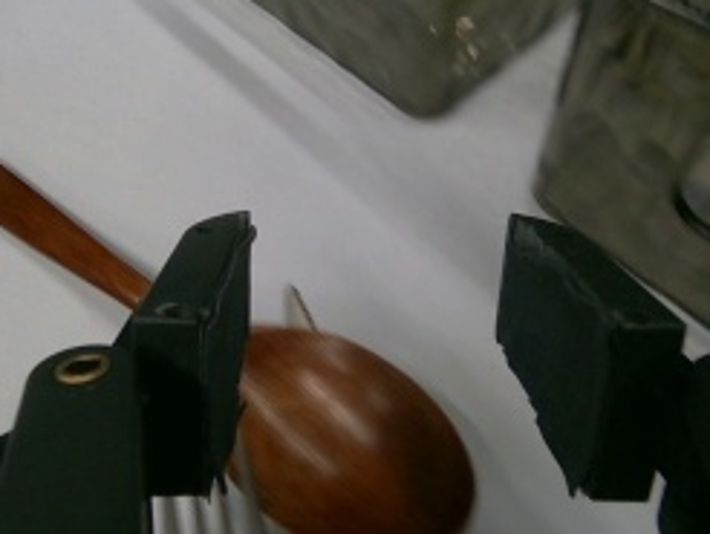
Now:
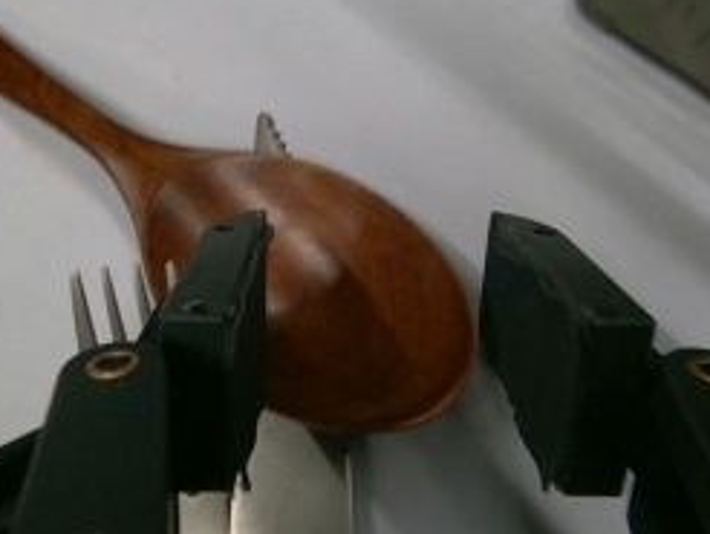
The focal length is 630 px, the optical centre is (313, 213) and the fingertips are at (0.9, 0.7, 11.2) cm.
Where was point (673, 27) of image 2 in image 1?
[605, 221]
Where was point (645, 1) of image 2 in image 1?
[584, 200]
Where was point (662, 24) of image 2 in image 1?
[597, 218]
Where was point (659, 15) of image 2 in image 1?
[595, 212]
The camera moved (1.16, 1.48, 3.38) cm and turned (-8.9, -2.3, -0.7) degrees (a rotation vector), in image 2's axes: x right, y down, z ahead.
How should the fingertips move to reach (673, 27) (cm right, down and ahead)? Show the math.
In image 1: (605, 221)
Lens distortion: small
Without the rotation = (605, 221) rotated by (8.9, 2.3, 0.7) degrees = (640, 126)
Shift in y = 126 - 27 = 99 px
Pixels from centre = 126 - 213 = -87 px
Depth = (focal length × move down - pixels from centre × move ahead) / shift = (630 × 1.48 - (-87) × 3.38) / 99 = (932.4 - (-294.06)) / 99 = 1226.46 / 99 = 12.4 cm
Right of the camera = (x - centre x) × depth / focal length = (673 - 313) × 12.4 / 630 = 7.1 cm
Down from the camera = (y - centre y) × depth / focal length = (27 - 213) × 12.4 / 630 = -3.7 cm
Offset = (right, down, depth) - fingertips = (7.1, -3.7, 12.4) - (0.9, 0.7, 11.2) = (6.2, -4.4, 1.2) cm
Is that point where the fingertips would close? no
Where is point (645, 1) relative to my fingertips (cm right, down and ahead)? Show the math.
In image 1: (584, 200)
Lens distortion: small
Without the rotation = (584, 200) rotated by (8.9, 2.3, 0.7) degrees = (620, 103)
Shift in y = 103 - 1 = 102 px
Pixels from centre = 103 - 213 = -110 px
Depth = (focal length × move down - pixels from centre × move ahead) / shift = (630 × 1.48 - (-110) × 3.38) / 102 = (932.4 - (-371.8)) / 102 = 1304.2 / 102 = 12.8 cm
Right of the camera = (x - centre x) × depth / focal length = (645 - 313) × 12.8 / 630 = 6.7 cm
Down from the camera = (y - centre y) × depth / focal length = (1 - 213) × 12.8 / 630 = -4.3 cm
Offset = (right, down, depth) - fingertips = (6.7, -4.3, 12.8) - (0.9, 0.7, 11.2) = (5.8, -5.0, 1.6) cm
Is that point where the fingertips would close? no
